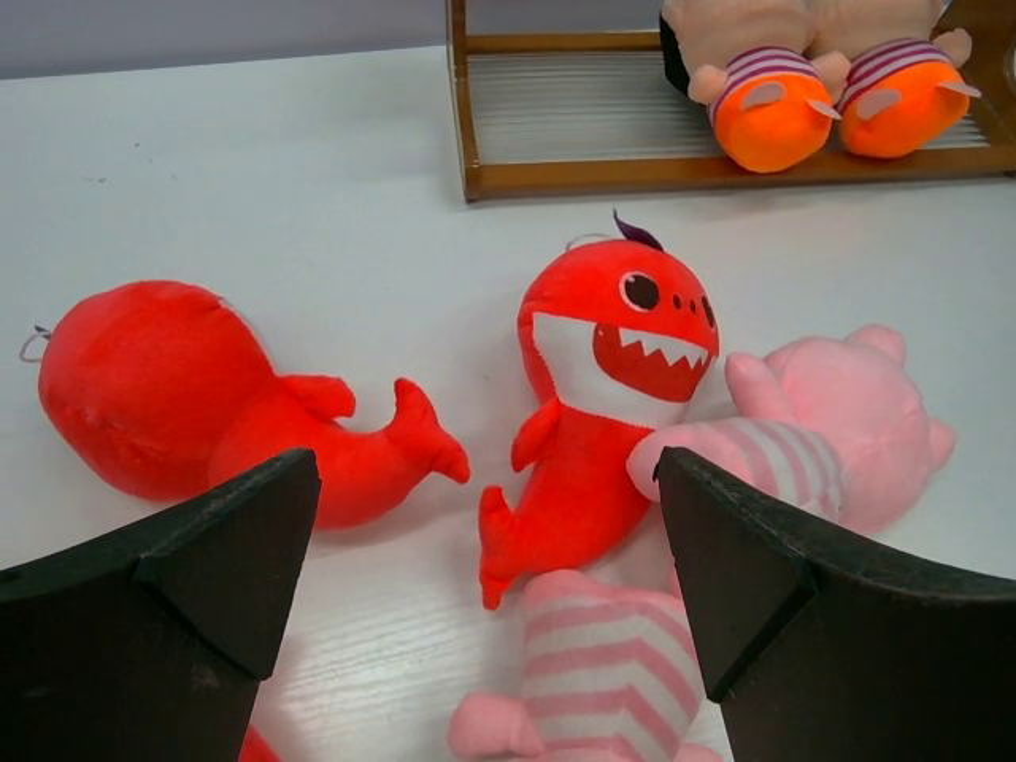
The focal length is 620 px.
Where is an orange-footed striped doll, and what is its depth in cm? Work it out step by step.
Location: (735, 59)
Edges: (675, 86), (843, 86)
Size in the image = 843 − 675 = 168 px
Physical size ≈ 13.0 cm
Distance = focal length × physical size ÷ size in the image = 620 × 13.0 ÷ 168 = 48.0 cm
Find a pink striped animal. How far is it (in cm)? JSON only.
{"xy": [611, 686], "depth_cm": 25.9}
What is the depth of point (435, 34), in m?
0.577
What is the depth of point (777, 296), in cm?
45.9
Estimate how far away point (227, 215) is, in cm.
46.6
